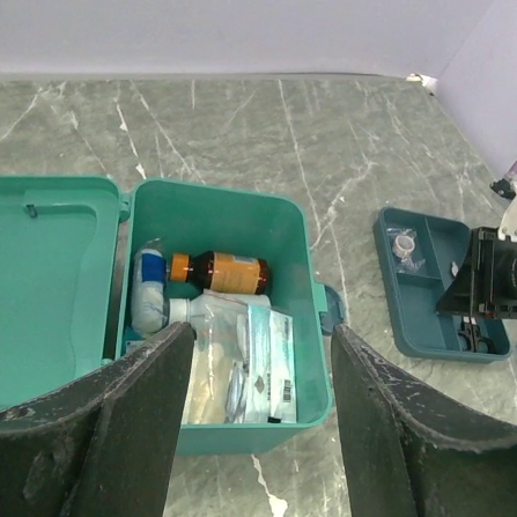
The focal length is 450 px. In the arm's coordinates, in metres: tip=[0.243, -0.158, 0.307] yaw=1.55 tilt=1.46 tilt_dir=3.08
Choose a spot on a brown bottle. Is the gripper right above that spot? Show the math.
Brown bottle: at (222, 272)
Spot straight below the gripper: (164, 484)
Gap right in the image ≈ 0.024 m
Gap up in the image ≈ 0.196 m
Image right, in the arm's axes = (cos(yaw), sin(yaw)) = (cos(1.55), sin(1.55)) = (0.021, 1.000)
Image up, in the arm's axes = (-sin(yaw), cos(yaw)) = (-1.000, 0.021)
Move = gap right * image right + gap up * image up = 0.024 * (0.021, 1.000) + 0.196 * (-1.000, 0.021) = (-0.195, 0.028) m
Target = tip + move = (0.243, -0.158) + (-0.195, 0.028) = (0.048, -0.130) m
Length of the move = sqrt((-0.195)^2 + 0.028^2) = 0.197 m
Lined up (within 0.02 m)? 0.197 >= 0.02, so no
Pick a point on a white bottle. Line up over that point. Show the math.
White bottle: at (183, 309)
Spot straight below the gripper: (164, 484)
Gap right in the image ≈ -0.009 m (measured parallel to the ground, though from here the point appears right of the landing spot)
Gap up in the image ≈ 0.149 m
Image right, in the arm's axes = (cos(yaw), sin(yaw)) = (cos(1.55), sin(1.55)) = (0.021, 1.000)
Image up, in the arm's axes = (-sin(yaw), cos(yaw)) = (-1.000, 0.021)
Move = gap right * image right + gap up * image up = -0.009 * (0.021, 1.000) + 0.149 * (-1.000, 0.021) = (-0.149, -0.006) m
Target = tip + move = (0.243, -0.158) + (-0.149, -0.006) = (0.094, -0.164) m
Length of the move = sqrt((-0.149)^2 + (-0.006)^2) = 0.149 m
Lined up to begin with (within 0.02 m)? 0.149 >= 0.02, so no
